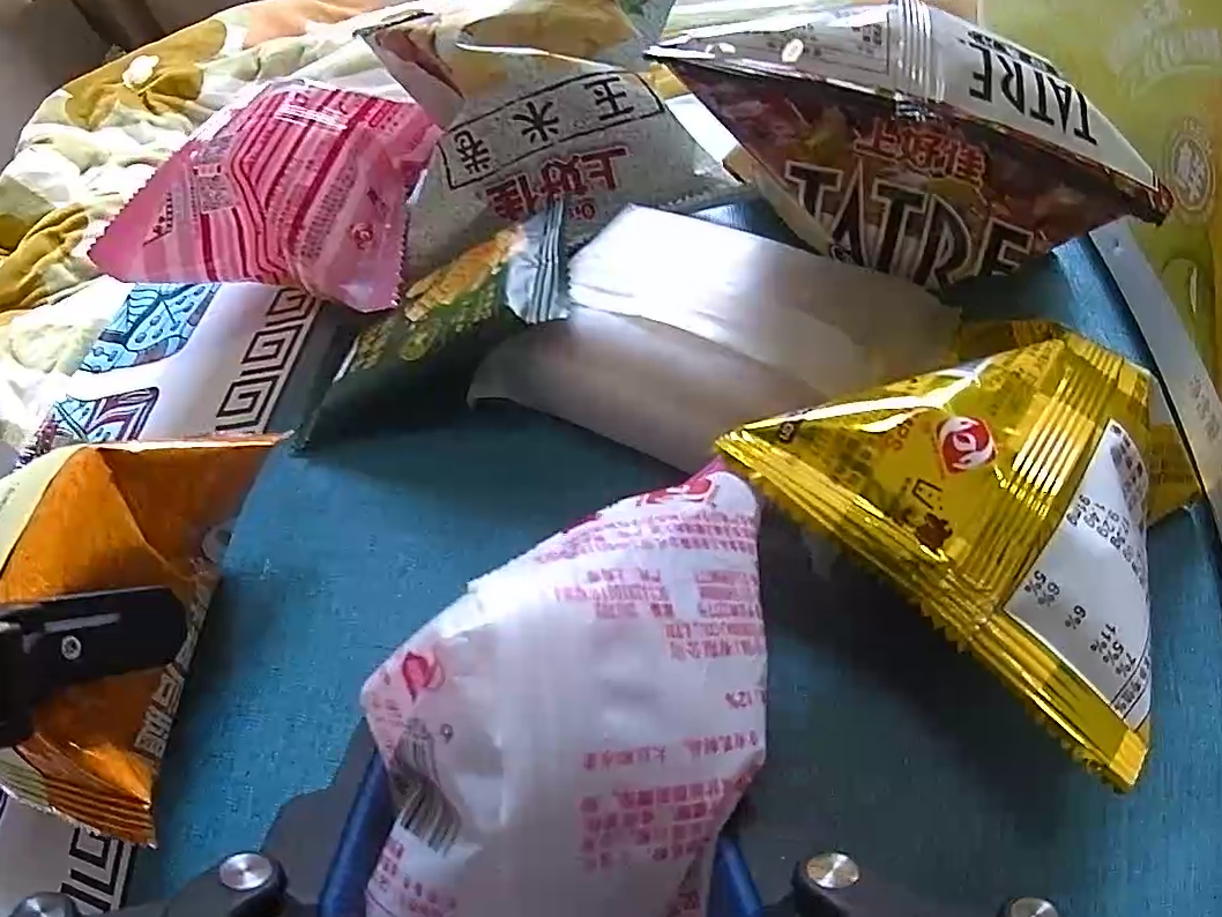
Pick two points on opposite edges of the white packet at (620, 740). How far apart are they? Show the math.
Real span: about 5.3 cm
Edges: (375, 740), (763, 741)
Apparent span = sqrt((763 - 375)^2 + (741 - 740)^2) = 388 px
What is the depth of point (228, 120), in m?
0.203
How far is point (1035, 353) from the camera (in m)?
0.102
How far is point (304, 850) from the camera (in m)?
0.082
